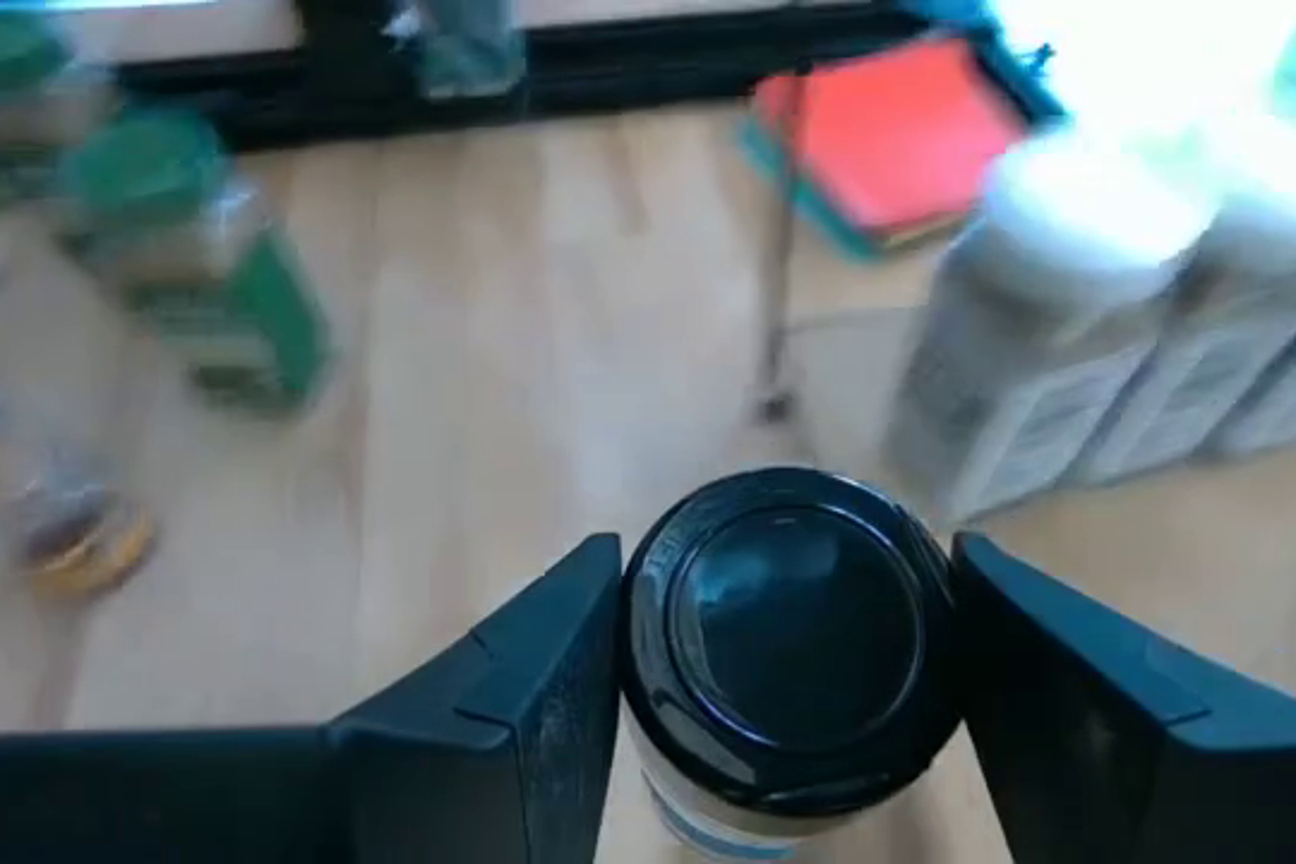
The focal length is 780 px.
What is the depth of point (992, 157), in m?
0.399
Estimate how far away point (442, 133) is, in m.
0.430
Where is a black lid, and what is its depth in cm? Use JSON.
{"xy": [646, 685], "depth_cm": 8.7}
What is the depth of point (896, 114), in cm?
41.7
